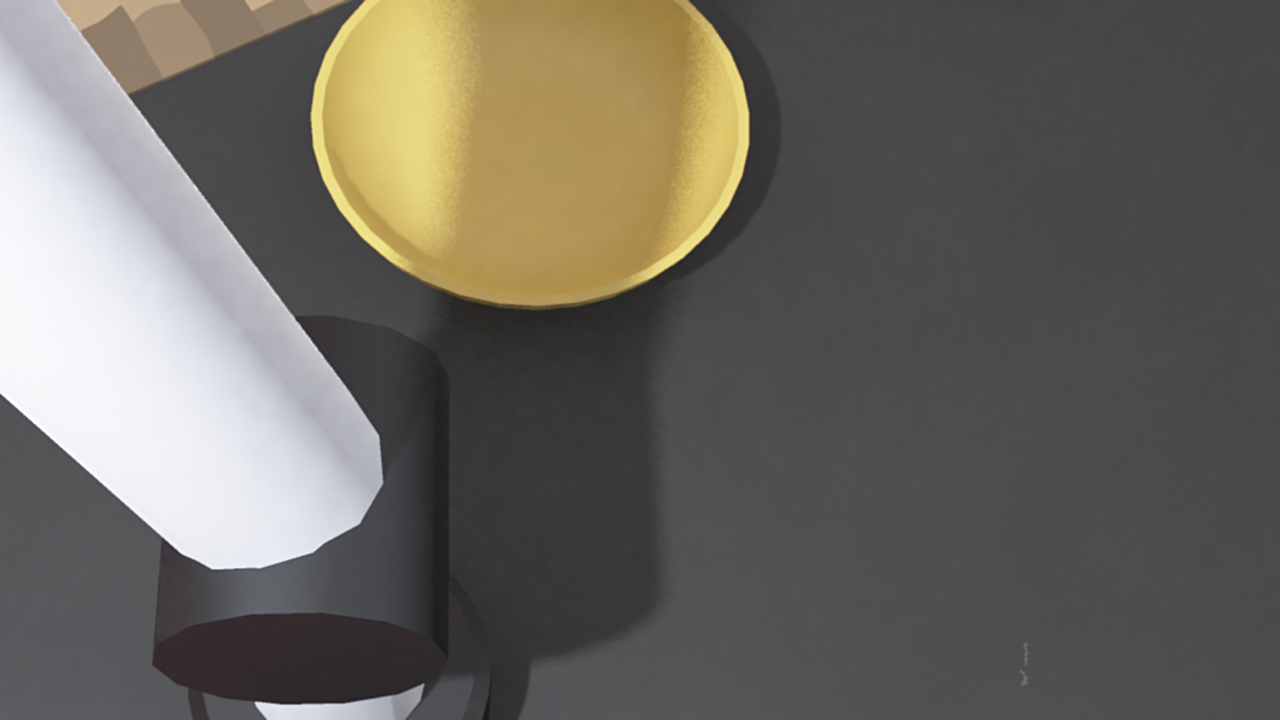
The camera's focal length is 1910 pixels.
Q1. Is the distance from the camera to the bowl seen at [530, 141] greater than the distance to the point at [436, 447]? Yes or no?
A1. yes

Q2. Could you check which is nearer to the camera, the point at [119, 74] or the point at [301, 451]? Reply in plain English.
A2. The point at [301, 451] is closer to the camera.

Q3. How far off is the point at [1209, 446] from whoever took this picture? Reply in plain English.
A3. It's roughly 55.7 cm from the lens.

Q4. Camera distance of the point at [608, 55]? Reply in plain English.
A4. Approximately 59.2 cm.

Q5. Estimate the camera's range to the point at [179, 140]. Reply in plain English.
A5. Maybe 57.9 cm.

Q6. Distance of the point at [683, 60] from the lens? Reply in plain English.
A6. About 58.1 cm from the camera.

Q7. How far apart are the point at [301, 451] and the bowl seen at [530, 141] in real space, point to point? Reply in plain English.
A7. Roughly 26.7 cm in a straight line.

